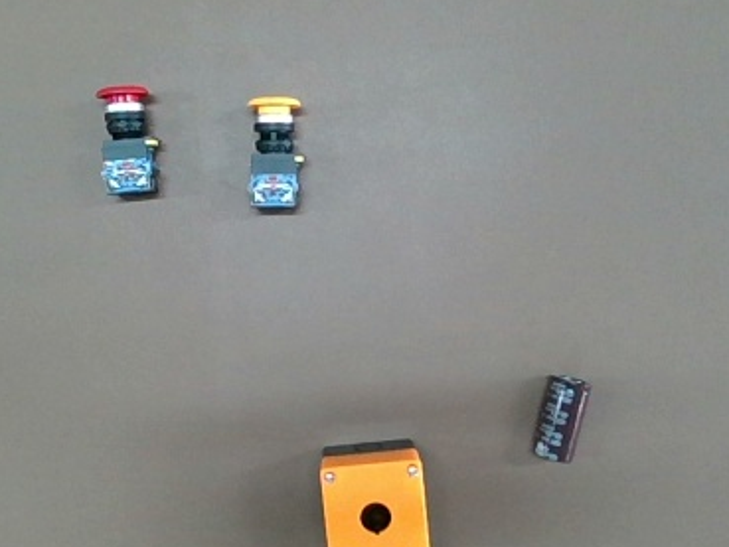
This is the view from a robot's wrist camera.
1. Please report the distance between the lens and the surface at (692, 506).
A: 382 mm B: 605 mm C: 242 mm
B
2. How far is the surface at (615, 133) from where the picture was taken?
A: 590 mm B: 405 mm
A
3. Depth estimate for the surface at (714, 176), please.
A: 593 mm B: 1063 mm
A
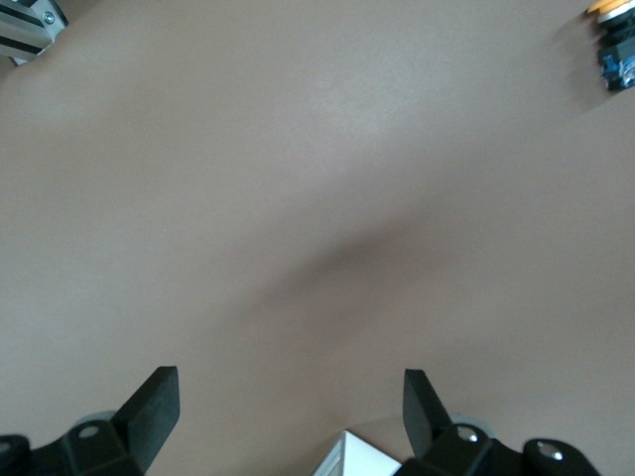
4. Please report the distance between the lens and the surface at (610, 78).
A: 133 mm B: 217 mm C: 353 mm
C
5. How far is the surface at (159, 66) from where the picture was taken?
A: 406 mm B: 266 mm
A
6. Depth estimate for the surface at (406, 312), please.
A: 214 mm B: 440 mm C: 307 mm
B
